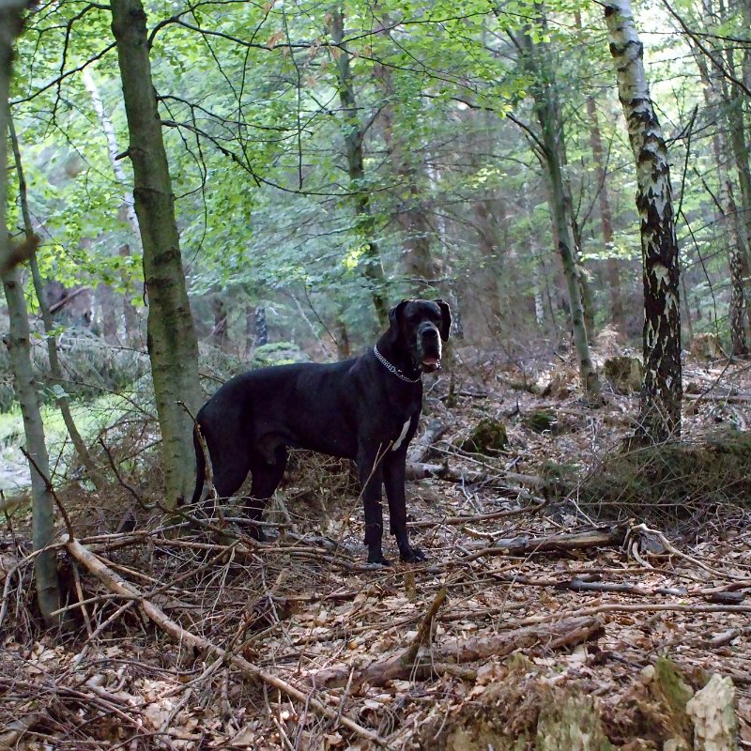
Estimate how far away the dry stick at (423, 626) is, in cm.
388.9
